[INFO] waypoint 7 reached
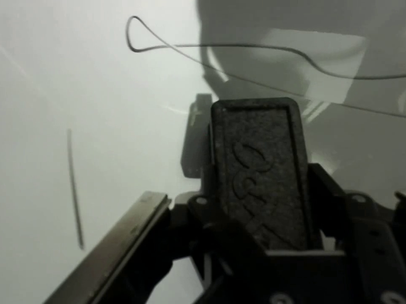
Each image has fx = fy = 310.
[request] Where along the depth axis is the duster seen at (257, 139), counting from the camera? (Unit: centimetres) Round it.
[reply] 16
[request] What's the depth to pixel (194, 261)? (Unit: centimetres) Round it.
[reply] 12
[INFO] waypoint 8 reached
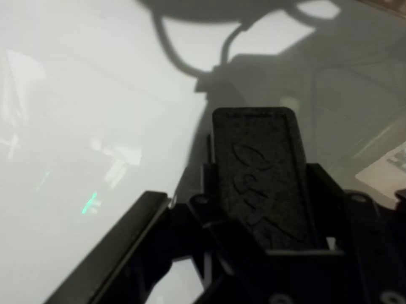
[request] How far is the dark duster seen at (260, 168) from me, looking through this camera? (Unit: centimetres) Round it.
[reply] 16
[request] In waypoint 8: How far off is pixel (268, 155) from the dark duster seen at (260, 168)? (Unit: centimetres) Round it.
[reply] 1
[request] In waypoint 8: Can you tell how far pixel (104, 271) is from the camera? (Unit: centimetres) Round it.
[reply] 9
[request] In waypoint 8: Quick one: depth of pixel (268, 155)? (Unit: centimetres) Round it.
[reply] 16
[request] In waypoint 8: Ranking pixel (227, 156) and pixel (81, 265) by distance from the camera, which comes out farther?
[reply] pixel (227, 156)
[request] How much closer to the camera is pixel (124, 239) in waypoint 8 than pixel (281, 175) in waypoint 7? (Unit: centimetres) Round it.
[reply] 6
